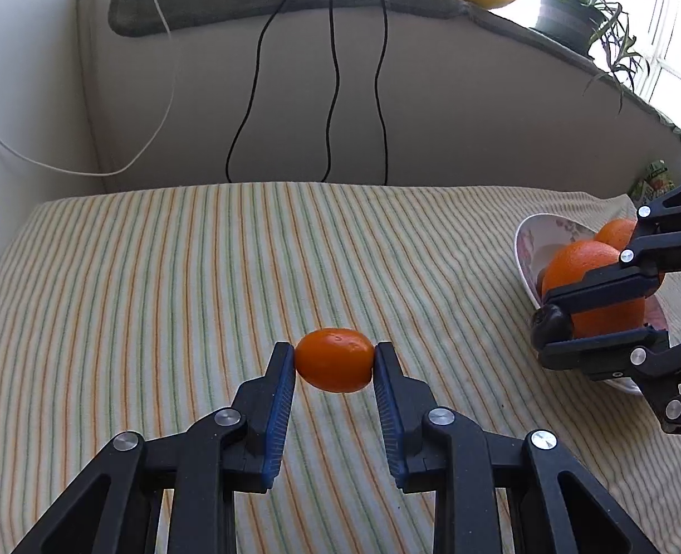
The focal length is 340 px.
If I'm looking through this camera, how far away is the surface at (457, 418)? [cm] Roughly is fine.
Its depth is about 8 cm.
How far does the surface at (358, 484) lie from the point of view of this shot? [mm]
124 mm, roughly.
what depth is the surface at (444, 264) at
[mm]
That's 230 mm.
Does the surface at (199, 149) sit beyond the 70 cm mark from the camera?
No
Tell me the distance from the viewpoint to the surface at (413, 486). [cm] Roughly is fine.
That's 7 cm.
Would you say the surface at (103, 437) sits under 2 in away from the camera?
No
